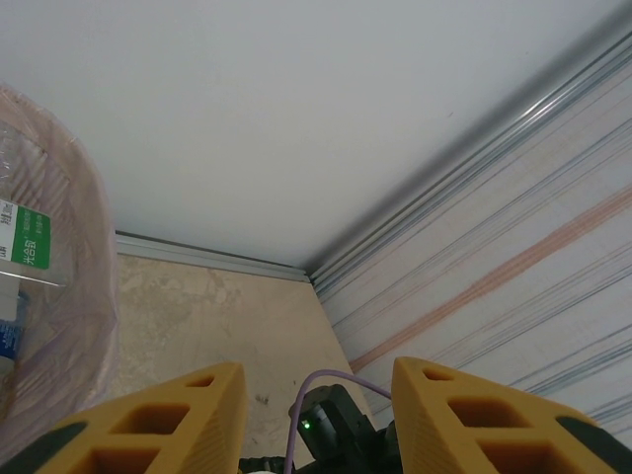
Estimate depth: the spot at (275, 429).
63.2 centimetres
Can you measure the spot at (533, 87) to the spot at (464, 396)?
98.2 centimetres
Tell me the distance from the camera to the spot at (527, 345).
77.5 centimetres
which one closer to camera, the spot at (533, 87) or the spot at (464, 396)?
The spot at (464, 396)
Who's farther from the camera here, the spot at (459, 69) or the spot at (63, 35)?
The spot at (459, 69)
